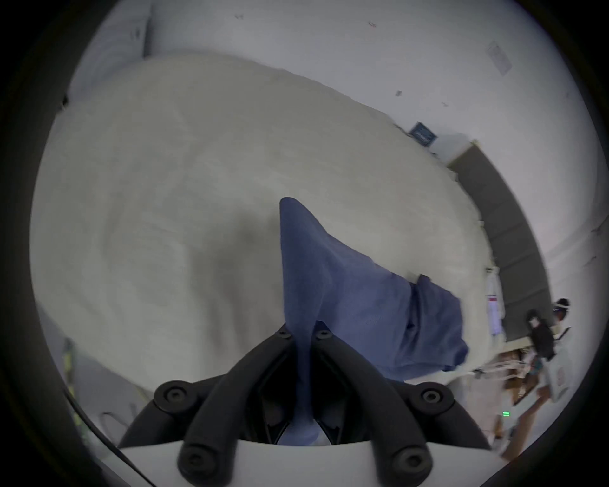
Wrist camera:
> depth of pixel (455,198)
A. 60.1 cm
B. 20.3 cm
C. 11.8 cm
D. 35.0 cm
A.
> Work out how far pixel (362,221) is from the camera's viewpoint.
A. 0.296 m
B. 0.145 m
A.
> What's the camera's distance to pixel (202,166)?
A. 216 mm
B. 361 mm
A.
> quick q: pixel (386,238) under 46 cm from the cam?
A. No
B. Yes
B.
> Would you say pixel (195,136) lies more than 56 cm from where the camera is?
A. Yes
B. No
B.
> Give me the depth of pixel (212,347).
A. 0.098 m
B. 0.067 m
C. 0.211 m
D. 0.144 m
D.
